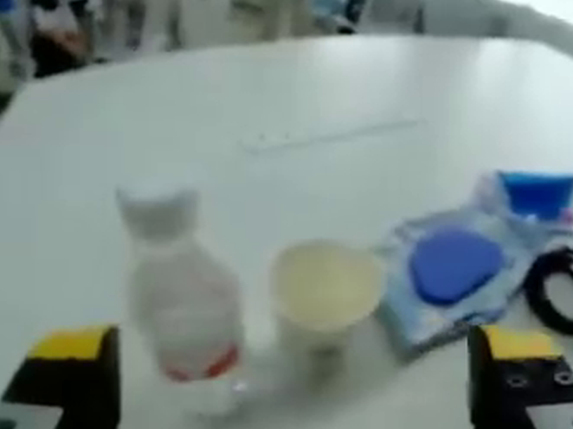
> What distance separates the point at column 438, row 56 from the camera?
96cm from the camera.
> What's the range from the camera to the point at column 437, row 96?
Its depth is about 69cm.
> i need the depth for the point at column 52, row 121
That's 56cm.
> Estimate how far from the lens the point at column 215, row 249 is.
35cm.
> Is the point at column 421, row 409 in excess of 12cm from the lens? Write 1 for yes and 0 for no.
1
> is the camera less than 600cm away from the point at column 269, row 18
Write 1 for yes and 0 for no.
1
